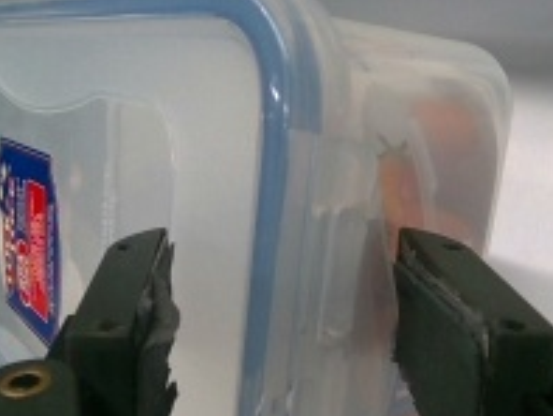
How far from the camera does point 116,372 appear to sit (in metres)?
0.069

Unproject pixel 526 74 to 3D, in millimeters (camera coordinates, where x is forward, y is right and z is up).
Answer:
(216, 84, 45)

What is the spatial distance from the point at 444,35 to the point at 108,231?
159 mm

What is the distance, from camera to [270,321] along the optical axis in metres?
0.083

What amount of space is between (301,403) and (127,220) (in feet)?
0.243

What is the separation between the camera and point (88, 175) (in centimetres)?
16.4

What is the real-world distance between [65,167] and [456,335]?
13.0 cm

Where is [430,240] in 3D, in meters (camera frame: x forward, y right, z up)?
(0.096, 0.023, -0.005)

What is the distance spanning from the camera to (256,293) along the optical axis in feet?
0.276

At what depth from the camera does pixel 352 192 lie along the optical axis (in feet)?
0.285

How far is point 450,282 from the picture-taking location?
83mm

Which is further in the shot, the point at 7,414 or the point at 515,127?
the point at 515,127

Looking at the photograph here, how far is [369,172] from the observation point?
0.295ft

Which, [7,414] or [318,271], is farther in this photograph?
[318,271]

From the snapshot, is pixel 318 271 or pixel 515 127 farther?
pixel 515 127

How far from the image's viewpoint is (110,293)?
0.077 meters

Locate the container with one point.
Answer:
(116, 105)
